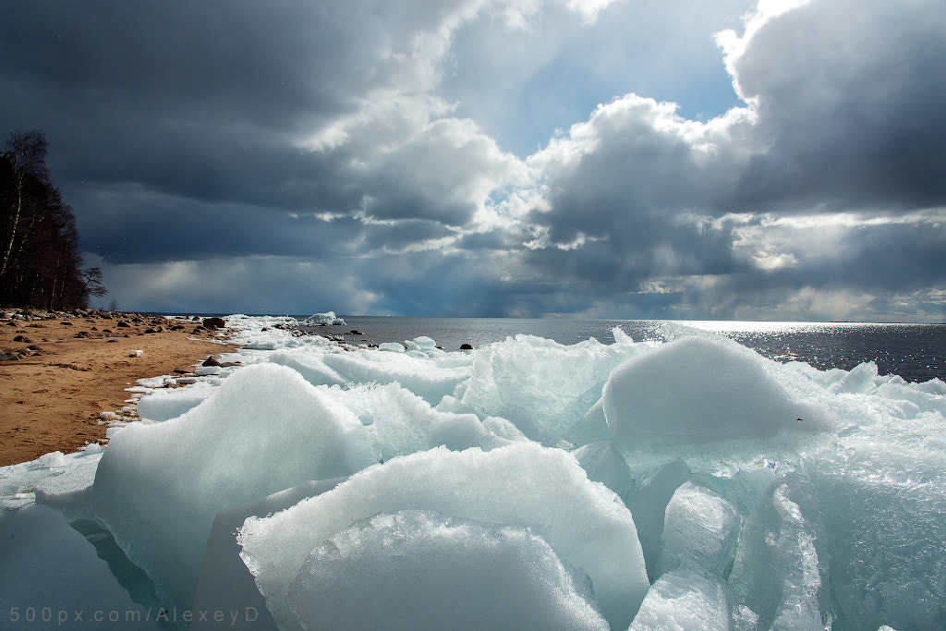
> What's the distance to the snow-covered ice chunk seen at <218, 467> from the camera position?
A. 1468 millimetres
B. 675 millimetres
A
